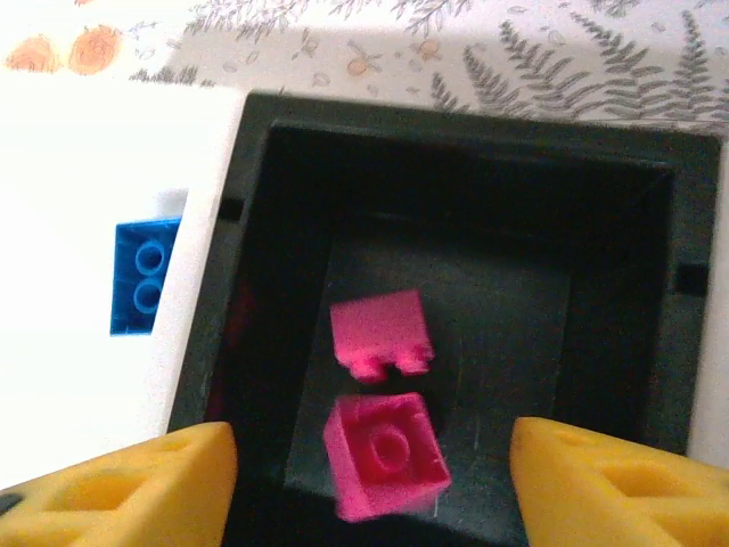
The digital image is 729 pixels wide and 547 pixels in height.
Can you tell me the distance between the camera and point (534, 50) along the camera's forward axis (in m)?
0.19

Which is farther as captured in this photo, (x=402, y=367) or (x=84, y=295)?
(x=84, y=295)

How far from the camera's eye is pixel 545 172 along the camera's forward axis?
0.12m

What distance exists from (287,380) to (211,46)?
6.76 inches

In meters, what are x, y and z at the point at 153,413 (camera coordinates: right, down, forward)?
(-0.056, 0.037, 0.115)

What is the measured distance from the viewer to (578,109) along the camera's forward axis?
184 mm

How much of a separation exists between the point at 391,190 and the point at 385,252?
38 mm

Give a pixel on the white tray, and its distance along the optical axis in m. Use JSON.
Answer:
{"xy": [92, 171], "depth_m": 0.221}

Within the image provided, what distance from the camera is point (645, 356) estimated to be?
100mm

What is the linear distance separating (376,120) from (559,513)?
9.5 cm

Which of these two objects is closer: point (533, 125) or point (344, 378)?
point (533, 125)

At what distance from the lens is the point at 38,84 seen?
0.458ft

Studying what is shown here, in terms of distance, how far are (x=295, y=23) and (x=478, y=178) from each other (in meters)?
0.14

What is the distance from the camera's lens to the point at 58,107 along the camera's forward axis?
14.1cm

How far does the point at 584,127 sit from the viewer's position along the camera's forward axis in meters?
0.10

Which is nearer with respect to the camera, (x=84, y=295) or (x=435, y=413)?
(x=435, y=413)

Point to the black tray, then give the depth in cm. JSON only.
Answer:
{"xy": [456, 127], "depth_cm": 11.1}

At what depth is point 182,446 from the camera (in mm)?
79

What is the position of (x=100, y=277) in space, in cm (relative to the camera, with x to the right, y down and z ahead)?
(-12.8, 0.2, 21.2)
